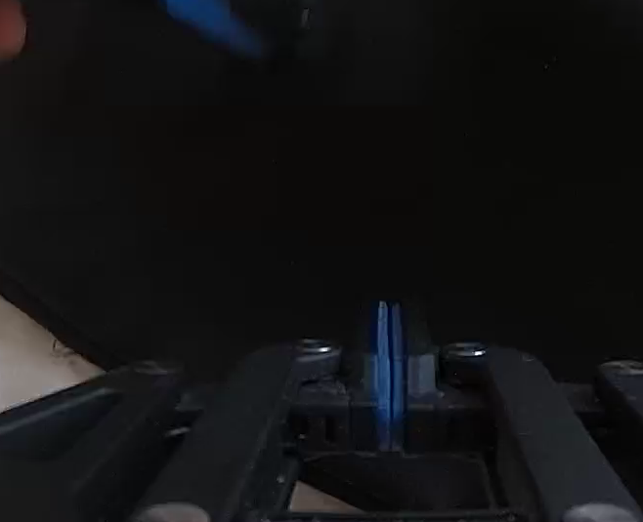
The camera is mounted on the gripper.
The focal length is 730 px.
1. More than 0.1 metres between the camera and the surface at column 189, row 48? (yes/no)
Yes.
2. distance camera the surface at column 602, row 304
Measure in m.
0.175 metres.
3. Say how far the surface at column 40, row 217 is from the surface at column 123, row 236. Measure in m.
0.038 metres.
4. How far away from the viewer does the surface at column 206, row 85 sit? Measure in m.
0.227 metres.
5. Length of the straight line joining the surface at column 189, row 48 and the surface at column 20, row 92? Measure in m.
0.079 metres.
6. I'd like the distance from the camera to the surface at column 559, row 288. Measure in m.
0.178 metres.
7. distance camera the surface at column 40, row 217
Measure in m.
0.240 metres.
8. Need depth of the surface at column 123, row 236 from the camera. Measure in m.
0.227 metres.
